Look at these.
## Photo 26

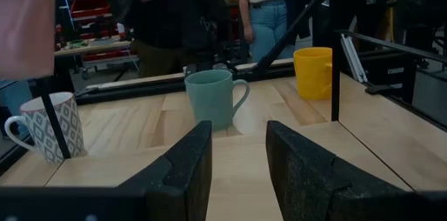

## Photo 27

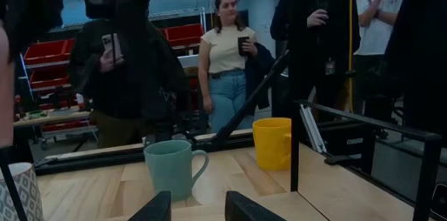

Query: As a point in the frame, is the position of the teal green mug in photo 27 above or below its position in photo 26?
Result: Below.
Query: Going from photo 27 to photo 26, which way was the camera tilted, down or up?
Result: Down.
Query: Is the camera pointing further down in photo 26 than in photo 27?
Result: Yes.
